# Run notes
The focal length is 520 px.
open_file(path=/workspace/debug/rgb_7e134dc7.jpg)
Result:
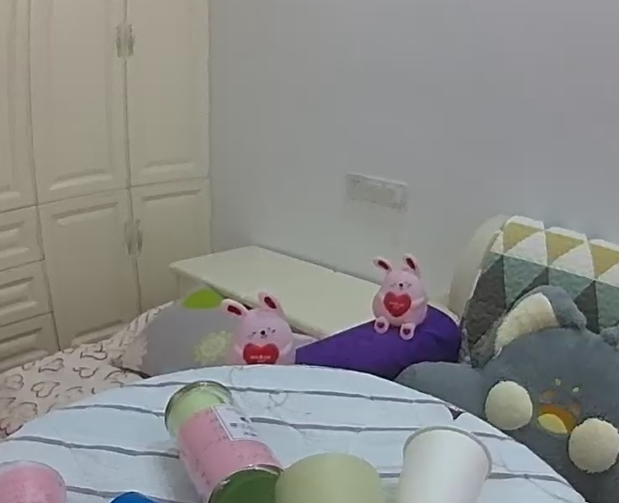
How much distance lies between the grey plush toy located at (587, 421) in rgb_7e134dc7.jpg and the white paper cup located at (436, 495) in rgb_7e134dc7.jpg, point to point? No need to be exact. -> 59 centimetres.
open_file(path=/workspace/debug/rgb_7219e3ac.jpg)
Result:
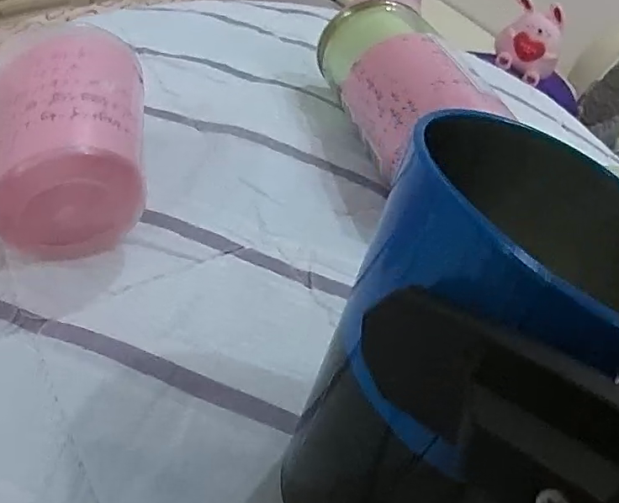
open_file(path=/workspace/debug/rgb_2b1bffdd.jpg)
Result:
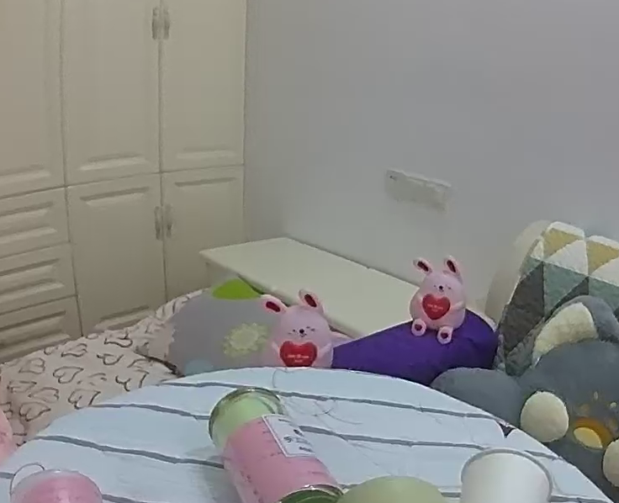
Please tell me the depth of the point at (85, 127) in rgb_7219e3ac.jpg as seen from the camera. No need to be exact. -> 15 centimetres.
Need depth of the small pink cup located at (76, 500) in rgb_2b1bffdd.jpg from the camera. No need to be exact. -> 28 centimetres.
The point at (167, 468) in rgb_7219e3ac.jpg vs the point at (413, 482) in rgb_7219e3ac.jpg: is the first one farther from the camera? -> Yes.
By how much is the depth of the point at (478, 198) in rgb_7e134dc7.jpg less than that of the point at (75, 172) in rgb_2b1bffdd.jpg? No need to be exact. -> 49 centimetres.
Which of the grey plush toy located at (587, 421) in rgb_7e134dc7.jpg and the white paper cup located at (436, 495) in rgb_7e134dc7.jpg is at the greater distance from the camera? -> The grey plush toy.
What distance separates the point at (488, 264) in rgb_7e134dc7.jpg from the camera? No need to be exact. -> 112 centimetres.
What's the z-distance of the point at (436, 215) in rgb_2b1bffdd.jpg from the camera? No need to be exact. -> 152 centimetres.
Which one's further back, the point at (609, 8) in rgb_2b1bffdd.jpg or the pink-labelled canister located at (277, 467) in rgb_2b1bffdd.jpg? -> The point at (609, 8) in rgb_2b1bffdd.jpg.
